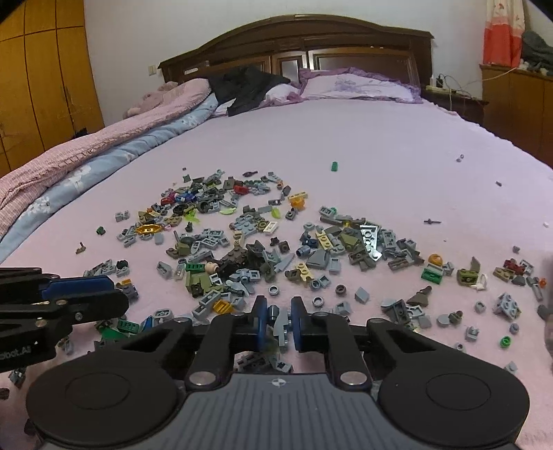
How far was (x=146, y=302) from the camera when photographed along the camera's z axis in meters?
0.188

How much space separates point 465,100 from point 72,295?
1896 mm

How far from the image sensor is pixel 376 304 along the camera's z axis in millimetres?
160

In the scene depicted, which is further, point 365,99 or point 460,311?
point 365,99

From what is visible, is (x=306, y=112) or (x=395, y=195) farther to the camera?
(x=306, y=112)

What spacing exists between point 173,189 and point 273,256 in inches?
10.40

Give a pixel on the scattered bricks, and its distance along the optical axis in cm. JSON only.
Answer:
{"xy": [255, 248], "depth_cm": 22.3}

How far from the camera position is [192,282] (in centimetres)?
20.1

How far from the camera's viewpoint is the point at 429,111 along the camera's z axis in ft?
2.797

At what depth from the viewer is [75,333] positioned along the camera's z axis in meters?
0.159

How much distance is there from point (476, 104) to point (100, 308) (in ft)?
6.365

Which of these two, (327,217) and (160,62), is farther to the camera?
(160,62)

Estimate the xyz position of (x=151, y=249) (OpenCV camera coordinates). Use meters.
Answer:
(-0.136, 0.007, 0.251)

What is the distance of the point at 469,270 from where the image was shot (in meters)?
0.167

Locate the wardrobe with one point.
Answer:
[45,69]

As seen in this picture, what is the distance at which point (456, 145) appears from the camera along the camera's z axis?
440 millimetres

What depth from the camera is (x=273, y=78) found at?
1.373 meters

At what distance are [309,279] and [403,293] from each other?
69mm

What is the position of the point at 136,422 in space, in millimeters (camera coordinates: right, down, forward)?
(-28, 36, 36)

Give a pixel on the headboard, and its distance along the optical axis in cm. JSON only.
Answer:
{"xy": [304, 38], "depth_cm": 141.7}
